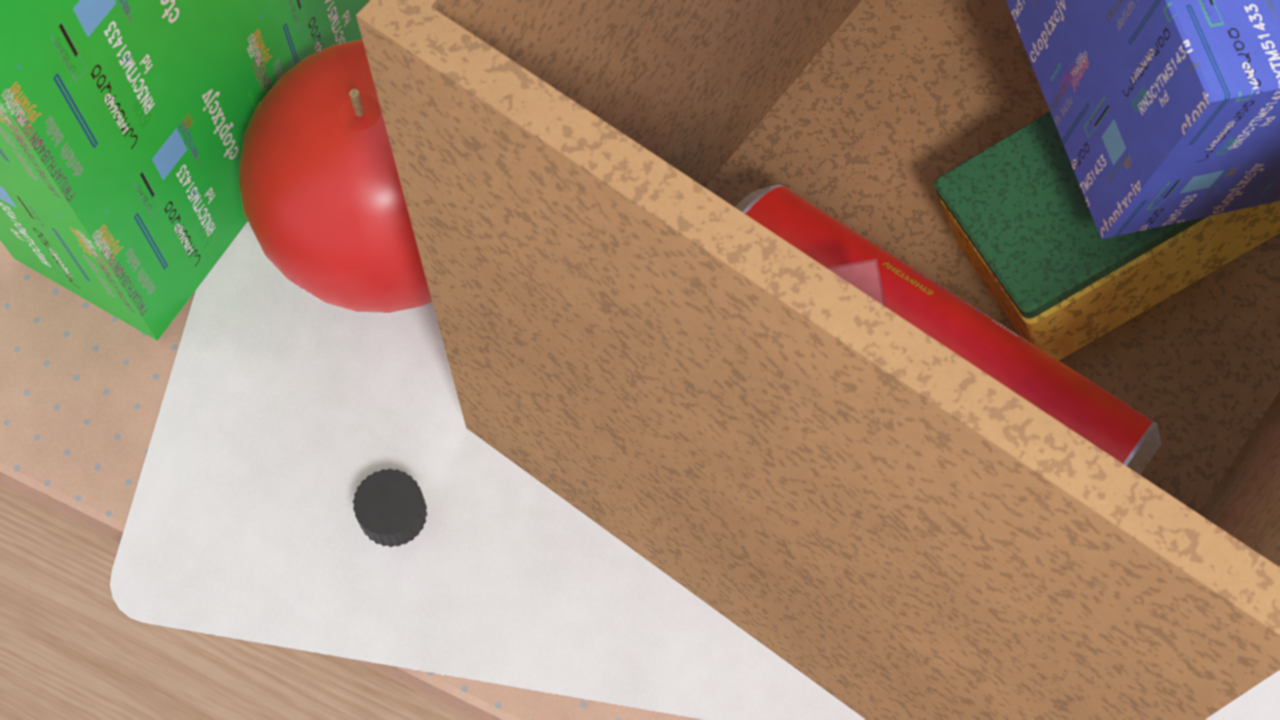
What distance is the cap located at (390, 507) from the camera at? No need to be exact.

~0.51 metres.

hey which is further back, the point at (1040, 198) or the point at (111, 694)

The point at (111, 694).

I'm trying to figure out if the point at (131, 551) or the point at (25, 664) is closer to the camera. Which?

The point at (131, 551).

Range to the point at (418, 283)? No need to be exact.

~0.50 metres.

